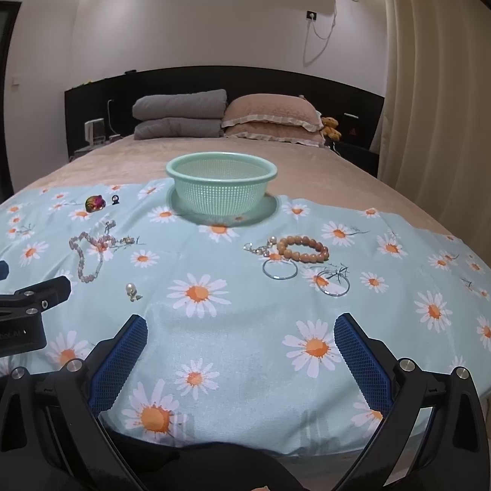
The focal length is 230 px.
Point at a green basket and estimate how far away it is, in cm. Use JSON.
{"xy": [214, 183], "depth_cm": 33.4}
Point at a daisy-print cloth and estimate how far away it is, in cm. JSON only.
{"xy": [241, 360], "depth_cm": 18.4}
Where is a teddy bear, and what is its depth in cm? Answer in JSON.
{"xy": [329, 123], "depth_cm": 157.8}
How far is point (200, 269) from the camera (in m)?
0.275
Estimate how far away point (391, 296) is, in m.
0.242
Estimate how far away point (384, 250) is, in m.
0.334
